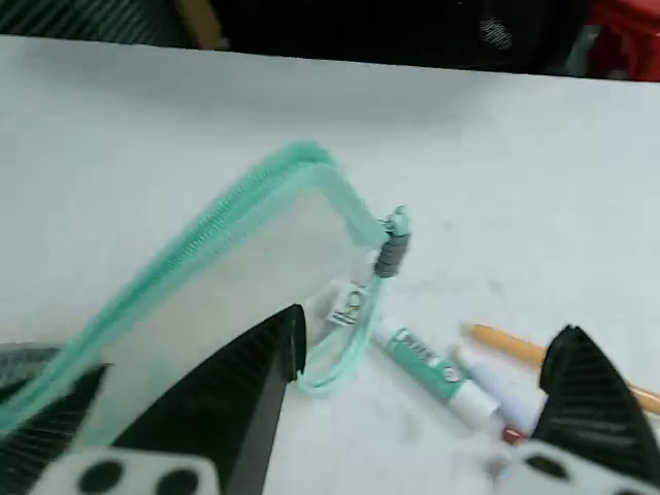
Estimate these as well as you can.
Could you estimate how far the spot at pixel (377, 417) is from the camera? Reply in plain English.
=> 287 millimetres, roughly.
Is there a marker in view? (Y/N)
=> Y
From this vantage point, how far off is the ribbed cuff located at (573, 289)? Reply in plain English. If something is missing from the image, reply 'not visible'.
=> not visible
